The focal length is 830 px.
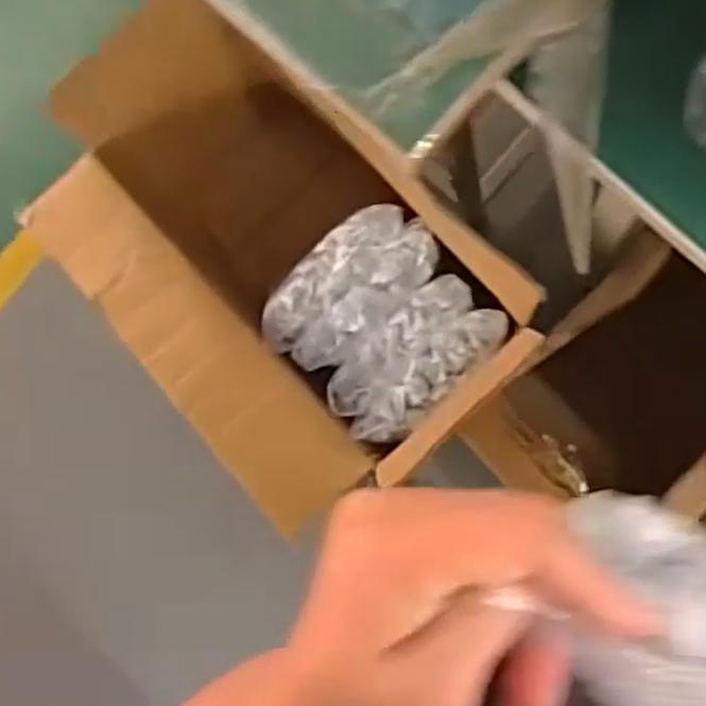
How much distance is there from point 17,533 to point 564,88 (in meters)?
1.389

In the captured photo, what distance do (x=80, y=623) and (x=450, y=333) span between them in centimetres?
114.8

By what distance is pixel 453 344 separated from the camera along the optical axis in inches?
38.80

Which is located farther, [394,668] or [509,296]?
[509,296]

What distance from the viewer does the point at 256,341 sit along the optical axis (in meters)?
0.962

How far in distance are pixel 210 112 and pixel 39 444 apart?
0.698 meters

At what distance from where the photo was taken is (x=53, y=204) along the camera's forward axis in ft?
3.415

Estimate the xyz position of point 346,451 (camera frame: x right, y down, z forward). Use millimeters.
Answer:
(-6, 112, 943)

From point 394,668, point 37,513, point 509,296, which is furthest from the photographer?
point 37,513

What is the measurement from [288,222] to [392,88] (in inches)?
35.99

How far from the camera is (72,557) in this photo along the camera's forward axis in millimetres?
1604

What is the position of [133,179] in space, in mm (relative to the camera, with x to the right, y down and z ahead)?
(-293, -231, 1132)

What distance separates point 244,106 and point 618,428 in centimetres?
67.1

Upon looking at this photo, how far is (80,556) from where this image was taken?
160.6cm

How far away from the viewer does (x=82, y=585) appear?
1.648 meters

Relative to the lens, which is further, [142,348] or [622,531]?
[142,348]

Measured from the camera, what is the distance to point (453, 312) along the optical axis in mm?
992

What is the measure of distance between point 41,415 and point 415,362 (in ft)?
2.602

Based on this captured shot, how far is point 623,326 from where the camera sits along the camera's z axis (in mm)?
1030

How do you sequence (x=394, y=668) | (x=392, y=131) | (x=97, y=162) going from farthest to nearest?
(x=97, y=162)
(x=392, y=131)
(x=394, y=668)

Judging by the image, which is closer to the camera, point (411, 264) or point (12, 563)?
point (411, 264)

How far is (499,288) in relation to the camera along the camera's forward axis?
3.084ft

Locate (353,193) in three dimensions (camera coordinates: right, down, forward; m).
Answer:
(0.002, -0.259, 1.364)
